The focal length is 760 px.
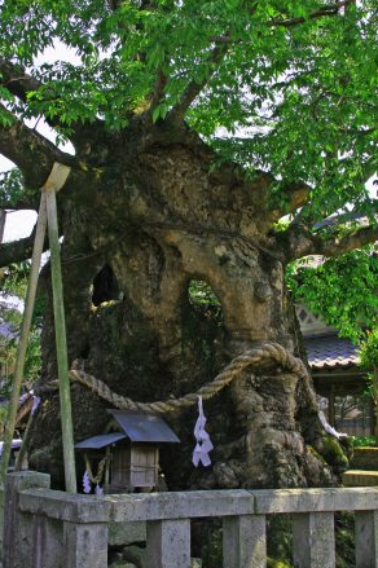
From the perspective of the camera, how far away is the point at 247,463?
28.7ft

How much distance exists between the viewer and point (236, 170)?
32.3 feet

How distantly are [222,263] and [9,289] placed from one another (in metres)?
13.2

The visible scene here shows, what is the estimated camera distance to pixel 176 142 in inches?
386

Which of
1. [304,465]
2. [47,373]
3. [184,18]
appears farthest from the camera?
[47,373]

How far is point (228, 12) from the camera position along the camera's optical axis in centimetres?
680

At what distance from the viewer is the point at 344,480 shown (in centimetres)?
1163

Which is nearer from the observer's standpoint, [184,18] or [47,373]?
[184,18]

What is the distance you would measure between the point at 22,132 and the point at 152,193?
1776 mm

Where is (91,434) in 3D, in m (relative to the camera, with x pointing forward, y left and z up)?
(9.20, 1.19, -1.83)

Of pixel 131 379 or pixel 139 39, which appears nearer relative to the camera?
pixel 139 39

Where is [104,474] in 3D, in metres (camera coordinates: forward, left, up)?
(8.62, 0.97, -2.17)

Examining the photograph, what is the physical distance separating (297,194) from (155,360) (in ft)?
9.45

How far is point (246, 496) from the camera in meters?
6.18

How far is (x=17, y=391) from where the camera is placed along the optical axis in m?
6.87

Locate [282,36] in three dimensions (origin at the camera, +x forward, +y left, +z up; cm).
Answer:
(809, -101, 265)

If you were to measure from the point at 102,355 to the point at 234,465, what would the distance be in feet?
8.35

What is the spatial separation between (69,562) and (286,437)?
400 cm

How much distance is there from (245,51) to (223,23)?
4.39ft

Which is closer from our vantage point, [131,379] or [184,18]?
[184,18]

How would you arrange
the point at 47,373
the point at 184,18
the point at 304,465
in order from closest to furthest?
the point at 184,18
the point at 304,465
the point at 47,373

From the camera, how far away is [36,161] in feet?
29.4

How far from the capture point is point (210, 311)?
10761mm
